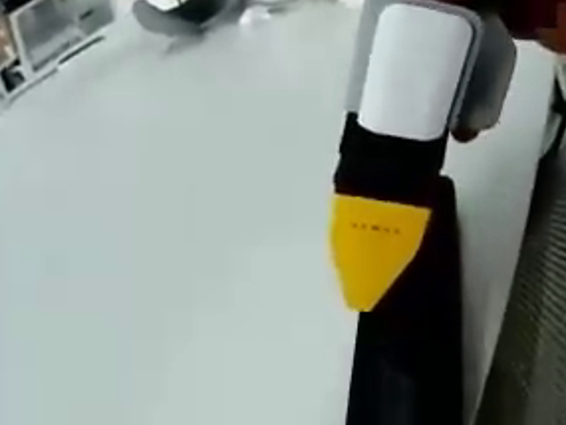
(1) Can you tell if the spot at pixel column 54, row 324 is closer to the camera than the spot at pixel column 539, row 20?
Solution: no
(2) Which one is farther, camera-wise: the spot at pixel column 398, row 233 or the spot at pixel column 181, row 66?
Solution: the spot at pixel column 181, row 66
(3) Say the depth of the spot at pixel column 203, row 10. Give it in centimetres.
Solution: around 57.0 centimetres
